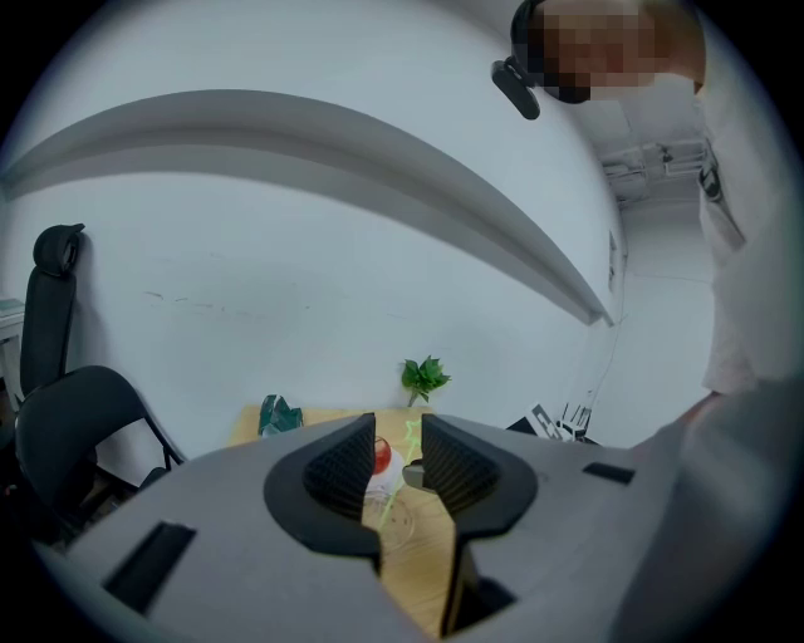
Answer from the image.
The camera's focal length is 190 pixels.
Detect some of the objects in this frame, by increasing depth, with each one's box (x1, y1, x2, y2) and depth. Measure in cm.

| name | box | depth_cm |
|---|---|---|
| red apple | [373, 438, 392, 475] | 33.3 |
| green potted plant | [402, 357, 451, 407] | 63.0 |

